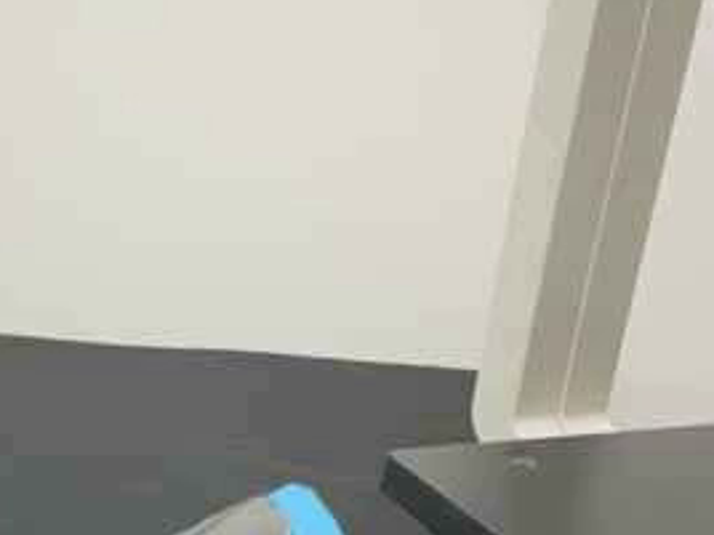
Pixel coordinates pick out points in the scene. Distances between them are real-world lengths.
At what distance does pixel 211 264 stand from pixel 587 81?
536 millimetres

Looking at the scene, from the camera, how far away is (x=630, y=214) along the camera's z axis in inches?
15.87

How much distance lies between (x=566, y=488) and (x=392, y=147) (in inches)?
22.68

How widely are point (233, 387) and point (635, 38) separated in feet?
1.687

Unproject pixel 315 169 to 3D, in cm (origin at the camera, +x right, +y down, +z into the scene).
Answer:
(-3.1, -7.3, 87.4)

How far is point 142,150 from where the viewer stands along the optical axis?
2.825 feet

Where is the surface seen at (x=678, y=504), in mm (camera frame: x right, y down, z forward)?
(82, 63, 318)

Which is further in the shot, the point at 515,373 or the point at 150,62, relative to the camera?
the point at 150,62

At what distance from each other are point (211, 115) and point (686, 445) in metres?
0.557

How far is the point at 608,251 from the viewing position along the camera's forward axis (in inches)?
15.93

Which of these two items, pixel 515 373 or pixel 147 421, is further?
pixel 147 421

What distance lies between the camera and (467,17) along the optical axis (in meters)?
0.859

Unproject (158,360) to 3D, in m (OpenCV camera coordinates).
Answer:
(-0.152, 0.071, 0.882)

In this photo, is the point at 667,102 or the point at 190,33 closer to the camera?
the point at 667,102

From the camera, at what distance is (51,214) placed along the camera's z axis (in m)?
0.867

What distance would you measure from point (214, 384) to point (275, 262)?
10.9cm

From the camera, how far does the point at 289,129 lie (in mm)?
866

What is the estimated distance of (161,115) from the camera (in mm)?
857

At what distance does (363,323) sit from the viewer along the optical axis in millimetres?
905

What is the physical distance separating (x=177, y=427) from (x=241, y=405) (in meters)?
0.069

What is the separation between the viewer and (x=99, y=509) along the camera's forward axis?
62.3 centimetres
